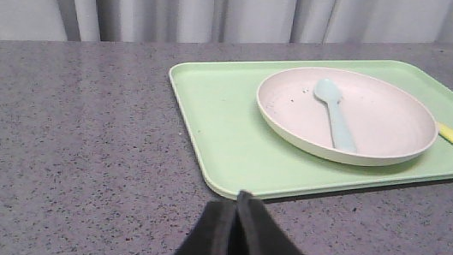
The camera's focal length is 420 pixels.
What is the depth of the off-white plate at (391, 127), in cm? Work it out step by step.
True size ≈ 19.2 cm
Opposite edges: (257, 97), (435, 137)
Size in pixels = √((435 − 257)² + (137 − 97)²) = 182 px
Depth = focal length × true size ÷ size in pixels = 420 × 19.2 ÷ 182 = 44.3 cm
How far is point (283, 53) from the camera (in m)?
0.672
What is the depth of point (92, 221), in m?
0.327
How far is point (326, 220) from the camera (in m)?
0.357
